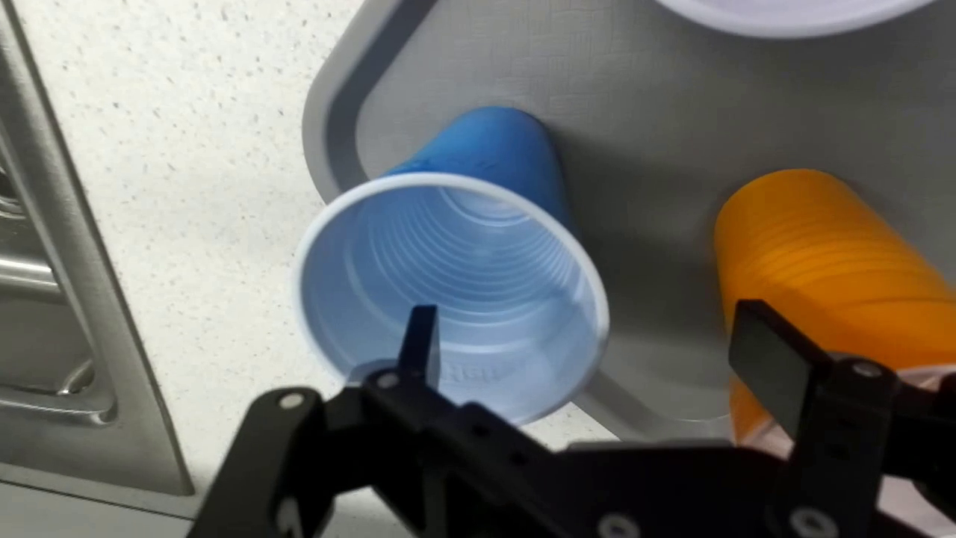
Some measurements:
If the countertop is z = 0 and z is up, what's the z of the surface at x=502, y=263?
Its height is 4.4 cm.
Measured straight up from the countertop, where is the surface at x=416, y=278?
Its height is 6.9 cm.
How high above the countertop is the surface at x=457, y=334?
It's 8.5 cm up.
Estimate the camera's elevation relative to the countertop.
The camera is at 24.3 cm.
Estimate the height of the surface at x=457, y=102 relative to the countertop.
It's 0.0 cm up.
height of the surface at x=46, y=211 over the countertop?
It's 0.0 cm up.
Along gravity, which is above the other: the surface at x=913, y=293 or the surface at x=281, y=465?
The surface at x=281, y=465 is higher.
